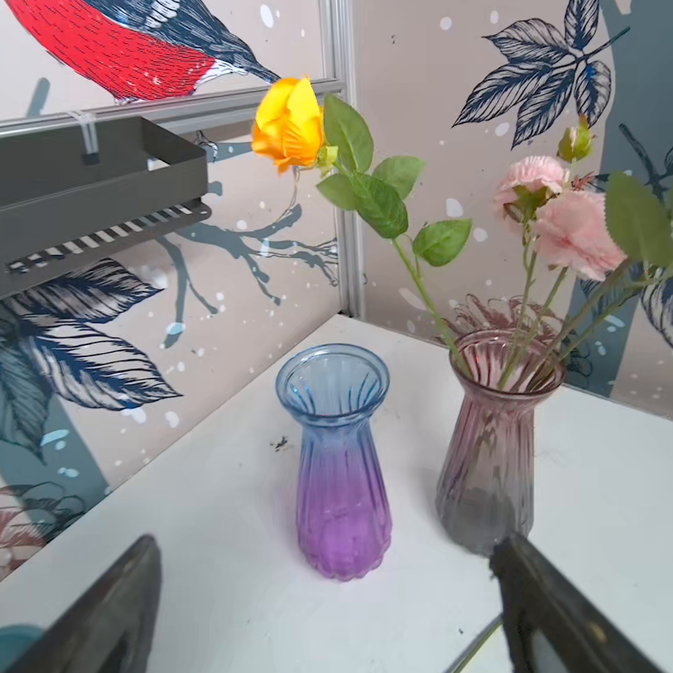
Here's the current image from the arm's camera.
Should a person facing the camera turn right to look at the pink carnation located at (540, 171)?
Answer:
No.
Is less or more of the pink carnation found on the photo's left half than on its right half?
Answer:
Less.
